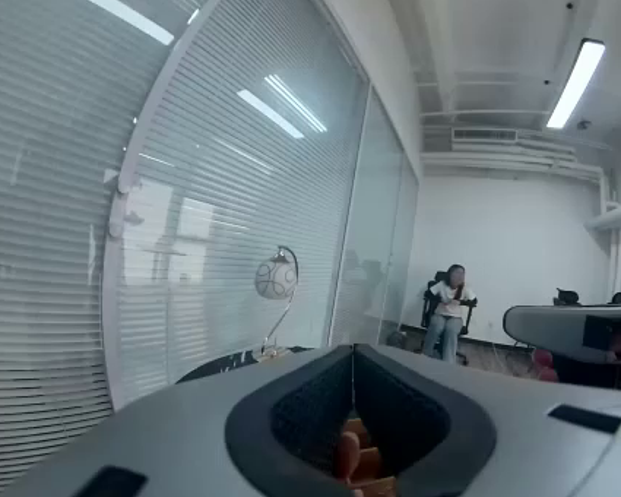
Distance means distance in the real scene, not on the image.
Query: Based on this photo, what's the distance between point <420, 105> and point <517, 335>? Tell me briefly.
Result: Straight-line distance, point <420, 105> to point <517, 335>: 11.2ft.
Query: How far away from the viewer does point <437, 221> sit? Answer in a sentence.
Result: Point <437, 221> is at a depth of 9.5ft.
Query: Looking at this photo, is point <393, 51> or point <420, 105> farther from where the picture was taken? Answer in a sentence.
Result: Of the two, point <393, 51> and point <420, 105>, the farther is point <420, 105>.
Query: Please tell me the depth of point <517, 335> as seen from the camera. Answer in a sentence.
Result: In this image, the depth of point <517, 335> is roughly 0.4ft.
Query: Between point <276, 143> and point <513, 290>, which is at greater depth? Answer in a sentence.
Result: When point <276, 143> and point <513, 290> are compared by camera distance, the farther is point <513, 290>.
Query: Could you estimate how far point <437, 56> is from the camera? Answer in a sentence.
Result: Looking through the camera, point <437, 56> is about 5.2ft away.
